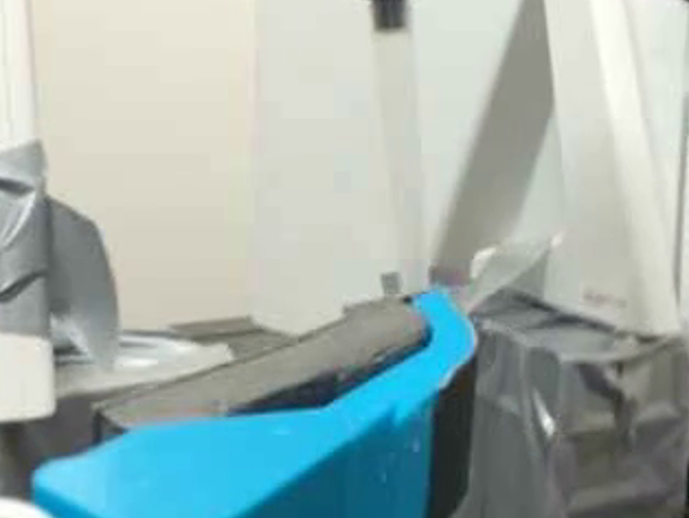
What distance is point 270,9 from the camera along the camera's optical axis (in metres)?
0.700

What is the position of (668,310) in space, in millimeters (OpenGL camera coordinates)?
(145, -23, -436)

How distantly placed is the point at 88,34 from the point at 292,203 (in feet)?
1.540

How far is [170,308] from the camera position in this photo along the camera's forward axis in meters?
1.114

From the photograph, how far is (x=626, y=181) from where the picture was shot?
1.445ft

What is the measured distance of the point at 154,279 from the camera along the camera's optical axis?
1103 mm

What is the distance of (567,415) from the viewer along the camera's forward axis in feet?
1.386

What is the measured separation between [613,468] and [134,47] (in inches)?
30.83

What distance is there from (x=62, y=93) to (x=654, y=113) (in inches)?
29.17

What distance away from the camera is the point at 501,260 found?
20.60 inches

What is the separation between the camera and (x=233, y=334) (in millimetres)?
913

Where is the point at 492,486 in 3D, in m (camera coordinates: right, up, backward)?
(0.069, -0.105, -0.457)

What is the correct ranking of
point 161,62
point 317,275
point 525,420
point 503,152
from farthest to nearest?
1. point 161,62
2. point 317,275
3. point 503,152
4. point 525,420

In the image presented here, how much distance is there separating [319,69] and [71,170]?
0.489 metres

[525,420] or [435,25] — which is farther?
[435,25]

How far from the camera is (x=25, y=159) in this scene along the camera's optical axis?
1.084 feet

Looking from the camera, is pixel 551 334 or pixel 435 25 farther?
pixel 435 25

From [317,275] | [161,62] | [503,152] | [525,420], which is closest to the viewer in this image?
[525,420]

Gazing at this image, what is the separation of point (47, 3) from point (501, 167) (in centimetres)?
66.9

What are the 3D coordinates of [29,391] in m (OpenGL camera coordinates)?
(-0.103, -0.043, -0.319)

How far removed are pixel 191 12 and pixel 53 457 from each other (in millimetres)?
814

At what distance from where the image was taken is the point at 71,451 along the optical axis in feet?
1.152
